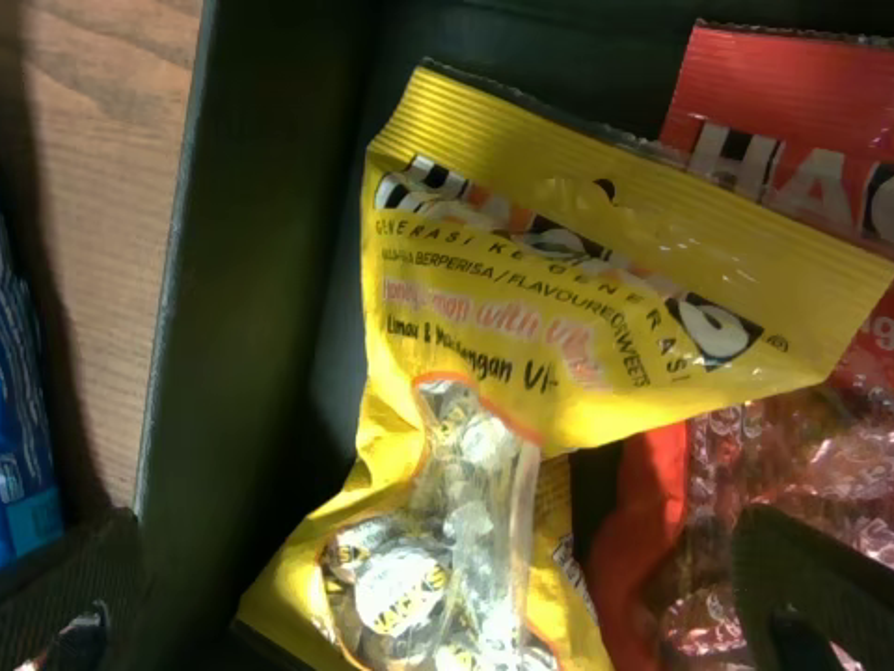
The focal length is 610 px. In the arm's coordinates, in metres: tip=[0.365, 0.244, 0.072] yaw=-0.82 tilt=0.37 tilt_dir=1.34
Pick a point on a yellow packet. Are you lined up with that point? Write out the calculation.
Yellow packet: pixel (596, 301)
Spot straight below the gripper: (456, 489)
Offset right in the image ≈ 0.026 m
Offset up in the image ≈ 0.039 m
Image right, in the arm's axes = (cos(yaw), sin(yaw)) = (cos(-0.82), sin(-0.82)) = (0.682, -0.731)
Image up, in the arm's axes = (-sin(yaw), cos(yaw)) = (0.731, 0.682)
Move = offset right × image right + offset up × image up = 0.026 × (0.682, -0.731) + 0.039 × (0.731, 0.682) = (0.046, 0.008) m
New position = tip + move = (0.365, 0.244) + (0.046, 0.008) = (0.411, 0.252) m
Distance to move = √(0.046² + 0.008²) = 0.047 m
Lined up (within 0.02 m)? 0.047 ≥ 0.02, so no
